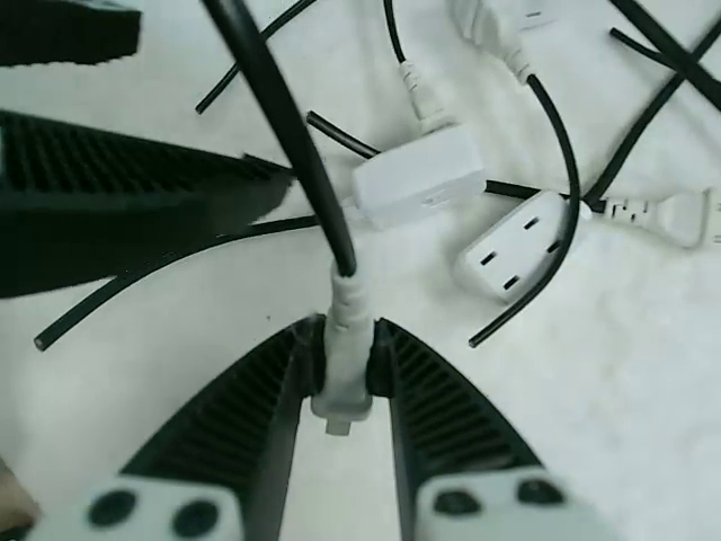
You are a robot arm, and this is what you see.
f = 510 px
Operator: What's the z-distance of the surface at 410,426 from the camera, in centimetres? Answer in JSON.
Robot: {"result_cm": 9.6}
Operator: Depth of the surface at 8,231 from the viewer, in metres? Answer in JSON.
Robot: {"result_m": 0.066}
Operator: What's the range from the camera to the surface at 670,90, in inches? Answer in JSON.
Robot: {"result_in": 8.6}
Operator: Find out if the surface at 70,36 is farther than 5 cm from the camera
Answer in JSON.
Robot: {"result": true}
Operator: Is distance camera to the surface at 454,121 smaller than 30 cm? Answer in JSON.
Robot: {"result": true}
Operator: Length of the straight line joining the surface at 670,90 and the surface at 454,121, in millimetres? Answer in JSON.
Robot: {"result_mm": 102}
